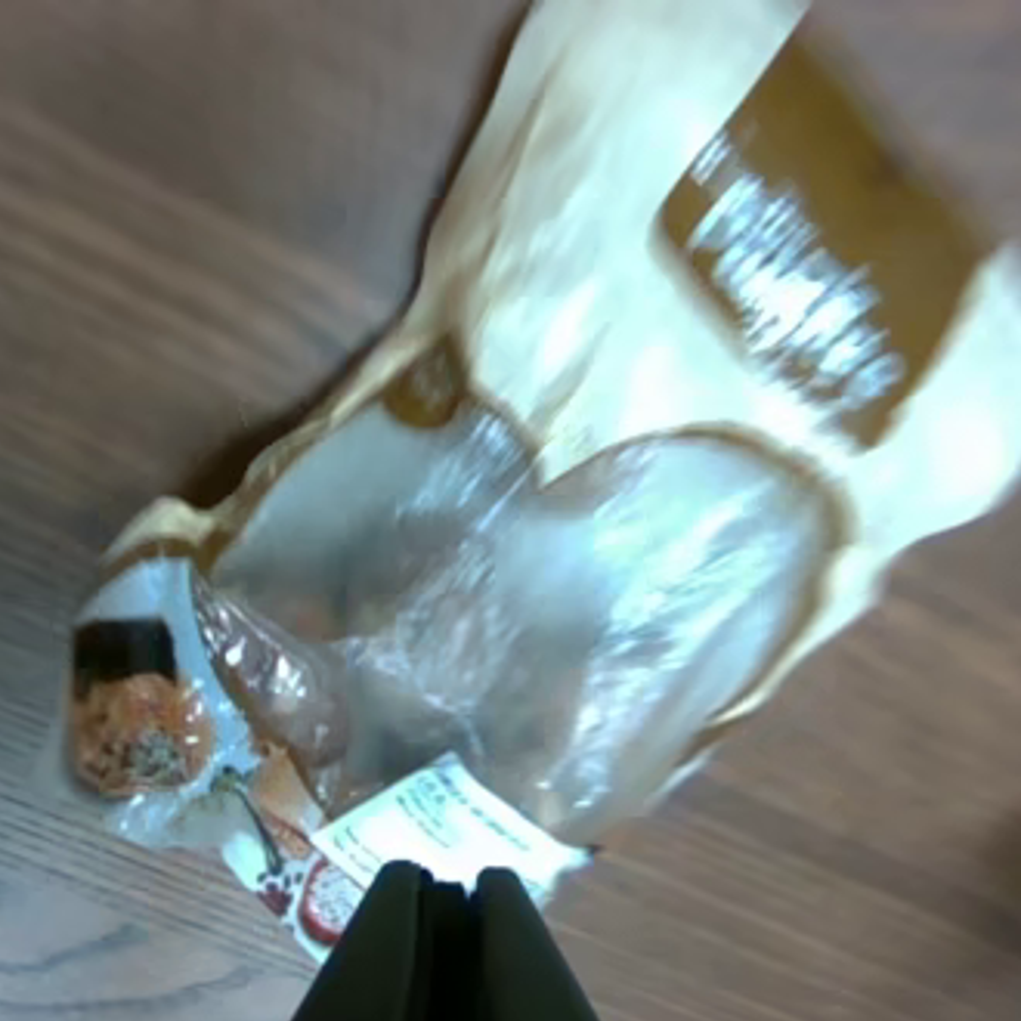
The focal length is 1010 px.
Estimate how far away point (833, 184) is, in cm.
20.4
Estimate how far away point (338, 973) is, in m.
0.07
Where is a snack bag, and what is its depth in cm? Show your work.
Position in the image: (725, 372)
Endpoints: (120, 834), (886, 146)
Apparent size = sqrt((886 - 120)^2 + (834 - 146)^2) = 1030 px
Real size: about 21.7 cm
Depth = focal length * real size / apparent size = 1010 * 21.7 / 1030 = 21.3 cm
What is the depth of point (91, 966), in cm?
24.6
